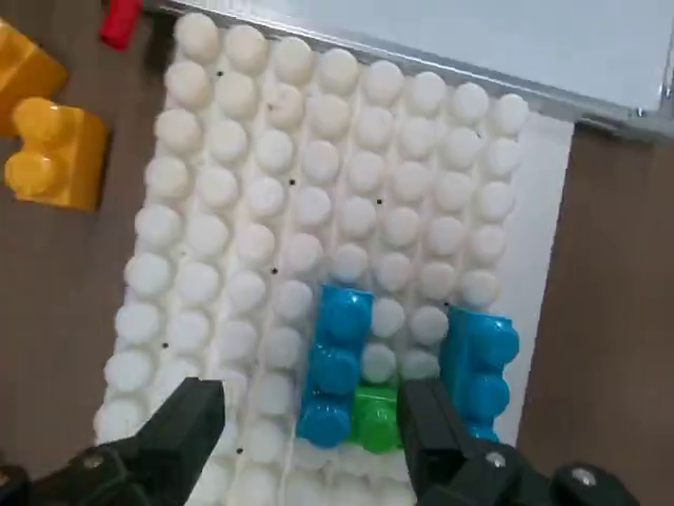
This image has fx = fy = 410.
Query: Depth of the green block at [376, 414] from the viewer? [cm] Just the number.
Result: 24.0
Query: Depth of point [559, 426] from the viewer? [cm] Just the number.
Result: 32.6
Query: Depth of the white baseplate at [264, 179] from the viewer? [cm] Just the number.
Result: 26.5
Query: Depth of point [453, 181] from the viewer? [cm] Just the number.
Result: 28.1
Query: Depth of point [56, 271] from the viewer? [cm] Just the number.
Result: 28.6
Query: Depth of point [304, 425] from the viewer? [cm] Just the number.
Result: 23.5
